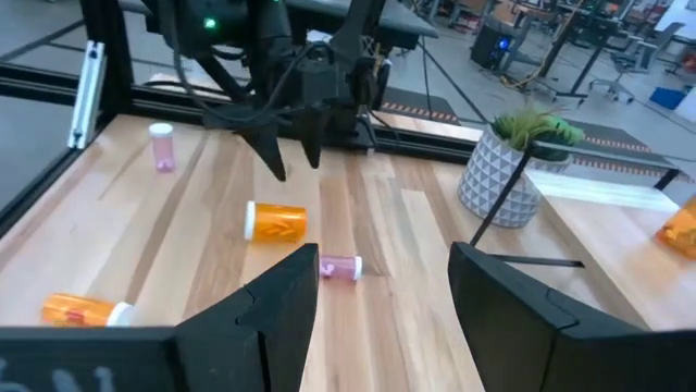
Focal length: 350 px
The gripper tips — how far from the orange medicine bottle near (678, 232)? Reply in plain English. Around 37.3 cm, I'd say.
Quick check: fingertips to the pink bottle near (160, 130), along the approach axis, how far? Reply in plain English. Something like 35.8 cm.
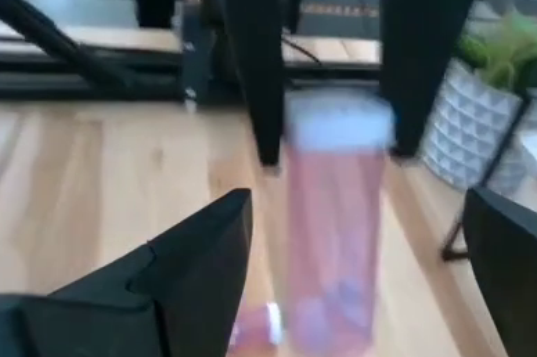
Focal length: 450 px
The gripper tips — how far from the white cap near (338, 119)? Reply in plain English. Around 2.6 cm, I'd say.
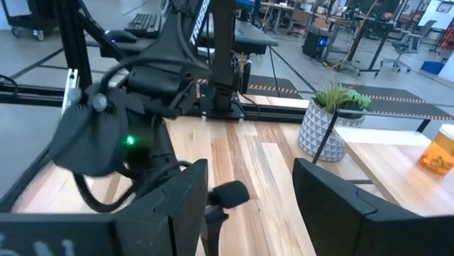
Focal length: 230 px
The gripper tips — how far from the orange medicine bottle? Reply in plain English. Around 38.6 cm, I'd say.
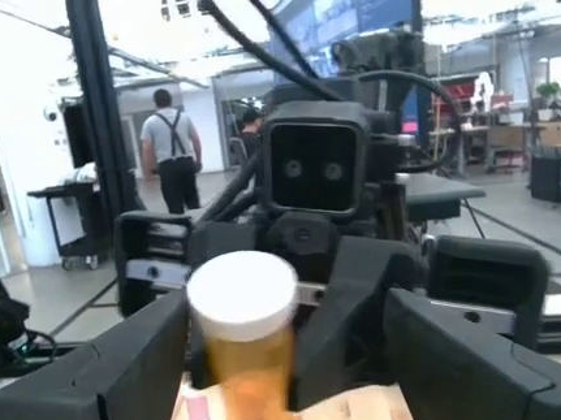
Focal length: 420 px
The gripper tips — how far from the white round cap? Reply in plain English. Around 1.6 cm, I'd say.
